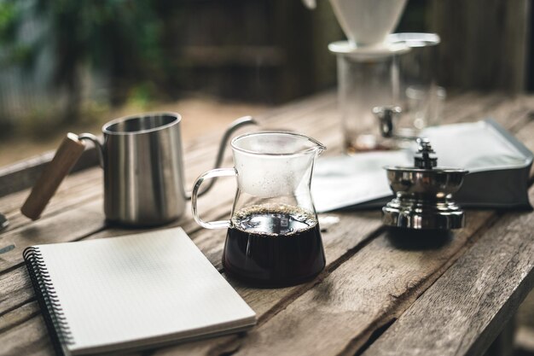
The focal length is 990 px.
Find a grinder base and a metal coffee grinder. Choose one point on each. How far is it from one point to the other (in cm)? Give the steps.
Grinder base: pixel (422, 214), depth ≈ 85.7 cm
Metal coffee grinder: pixel (420, 185), depth ≈ 86.5 cm
Gap in the image plane ≈ 2.5 cm
Depth gap = 86.5 - 85.7 = 0.8 cm
Distance = √(gap in the image plane² + depth gap²) = √(2.5² + 0.8²) = 2.6 cm
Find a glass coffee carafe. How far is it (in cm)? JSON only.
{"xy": [270, 209], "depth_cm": 79.0}
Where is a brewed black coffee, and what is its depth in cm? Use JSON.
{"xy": [274, 246], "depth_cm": 76.7}
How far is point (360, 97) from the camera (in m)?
1.120
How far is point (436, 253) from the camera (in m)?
0.849
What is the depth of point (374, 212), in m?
0.953
